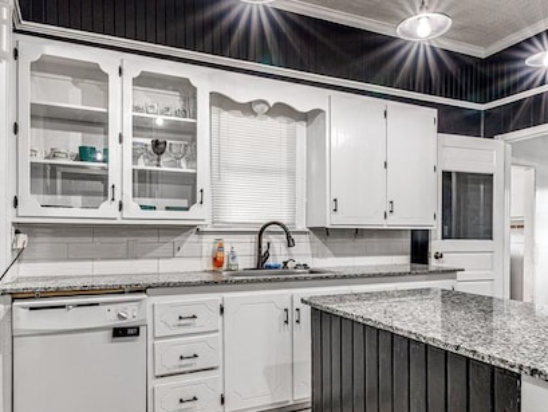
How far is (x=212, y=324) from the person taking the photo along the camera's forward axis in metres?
2.73

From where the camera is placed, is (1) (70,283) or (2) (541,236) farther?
(2) (541,236)

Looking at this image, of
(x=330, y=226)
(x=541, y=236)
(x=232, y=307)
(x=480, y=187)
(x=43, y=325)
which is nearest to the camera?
(x=43, y=325)

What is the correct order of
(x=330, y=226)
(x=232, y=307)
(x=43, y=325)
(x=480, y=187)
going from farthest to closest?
(x=480, y=187) → (x=330, y=226) → (x=232, y=307) → (x=43, y=325)

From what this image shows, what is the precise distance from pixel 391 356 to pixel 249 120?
2497 mm

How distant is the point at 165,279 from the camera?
2.72m

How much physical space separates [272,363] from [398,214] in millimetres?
1635

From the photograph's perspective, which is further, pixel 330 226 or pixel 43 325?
pixel 330 226

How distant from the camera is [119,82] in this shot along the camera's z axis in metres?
2.90

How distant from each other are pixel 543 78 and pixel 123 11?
3.36 metres

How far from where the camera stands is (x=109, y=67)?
288cm

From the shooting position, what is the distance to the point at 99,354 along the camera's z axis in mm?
2463

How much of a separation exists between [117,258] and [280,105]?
168cm

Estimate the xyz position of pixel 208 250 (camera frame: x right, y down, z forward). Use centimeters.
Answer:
(-48, 33, 338)

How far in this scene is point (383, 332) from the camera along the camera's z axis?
1.47 m

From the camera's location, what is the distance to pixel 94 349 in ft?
8.05

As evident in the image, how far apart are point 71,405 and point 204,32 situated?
8.16 feet

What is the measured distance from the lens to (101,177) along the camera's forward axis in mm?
2871

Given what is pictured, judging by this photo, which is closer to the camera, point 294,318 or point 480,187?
point 294,318

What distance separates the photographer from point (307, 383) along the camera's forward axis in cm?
300

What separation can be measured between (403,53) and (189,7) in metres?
1.93

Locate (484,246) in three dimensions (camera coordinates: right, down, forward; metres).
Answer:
(1.92, 0.37, 4.08)

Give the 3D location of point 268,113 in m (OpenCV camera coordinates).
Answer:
(-0.04, -0.73, 3.64)
